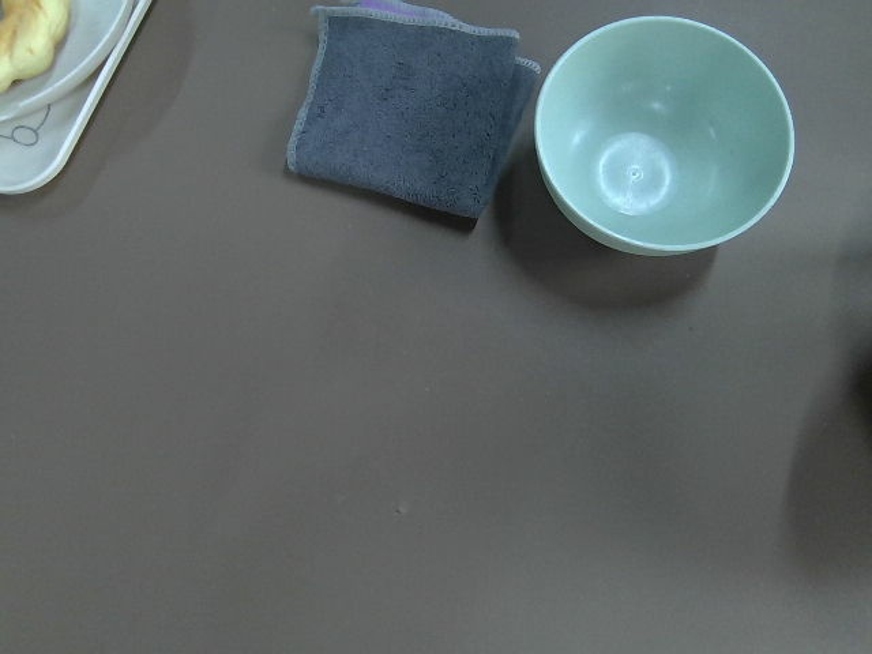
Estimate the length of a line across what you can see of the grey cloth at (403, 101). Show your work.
Physical size ~ 12.9 cm
Opposite edges: (313, 78), (514, 130)
Apparent size = sqrt((514 - 313)**2 + (130 - 78)**2) = 208 px
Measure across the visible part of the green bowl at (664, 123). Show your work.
Physical size ~ 13.0 cm
Opposite edges: (536, 135), (793, 135)
Apparent size = 793 - 536 = 257 px
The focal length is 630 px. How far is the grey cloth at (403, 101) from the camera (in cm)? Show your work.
Depth = focal length * physical size / apparent size = 630 * 12.9 / 208 = 39.1 cm
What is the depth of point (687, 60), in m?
0.350
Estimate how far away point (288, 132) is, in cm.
39.1
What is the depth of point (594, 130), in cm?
37.0
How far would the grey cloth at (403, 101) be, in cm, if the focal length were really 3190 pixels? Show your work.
Depth = focal length * physical size / apparent size = 3190 * 12.9 / 208 = 197.8 cm
